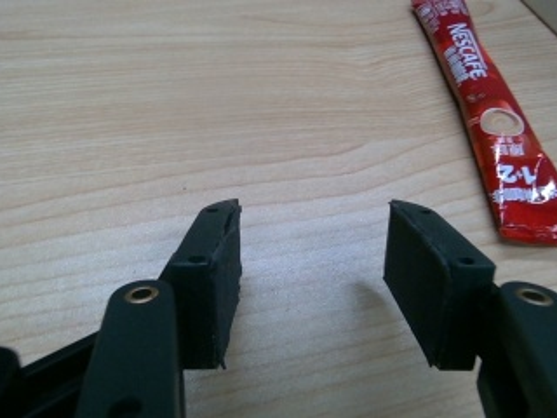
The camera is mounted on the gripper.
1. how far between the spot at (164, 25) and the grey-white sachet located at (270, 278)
I can't find the grey-white sachet in this picture.
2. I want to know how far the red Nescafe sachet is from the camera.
Maybe 13.7 cm.
